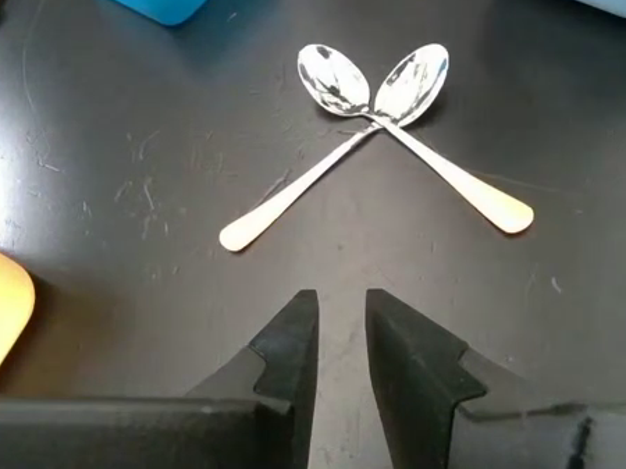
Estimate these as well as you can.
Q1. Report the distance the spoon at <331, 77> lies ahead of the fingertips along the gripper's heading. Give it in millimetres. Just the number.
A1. 197

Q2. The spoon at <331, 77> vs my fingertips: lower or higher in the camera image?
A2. higher

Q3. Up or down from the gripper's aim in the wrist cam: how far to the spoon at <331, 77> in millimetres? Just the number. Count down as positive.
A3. -48

